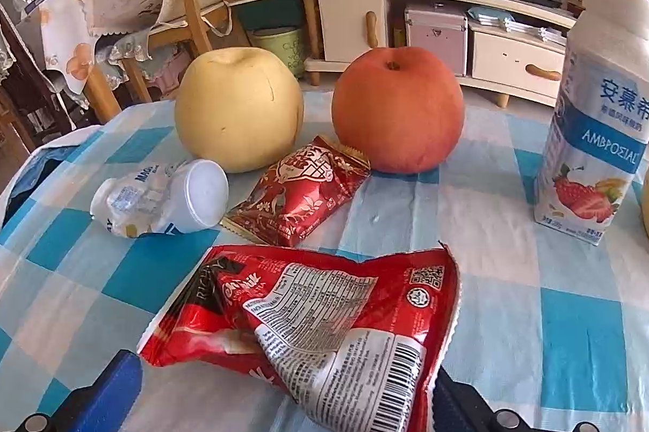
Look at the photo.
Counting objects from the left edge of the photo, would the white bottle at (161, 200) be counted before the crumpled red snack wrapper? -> Yes
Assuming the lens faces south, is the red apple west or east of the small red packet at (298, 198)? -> West
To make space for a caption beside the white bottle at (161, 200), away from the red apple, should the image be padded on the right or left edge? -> Left
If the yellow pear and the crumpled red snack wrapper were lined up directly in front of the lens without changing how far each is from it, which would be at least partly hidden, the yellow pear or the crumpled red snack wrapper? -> The yellow pear
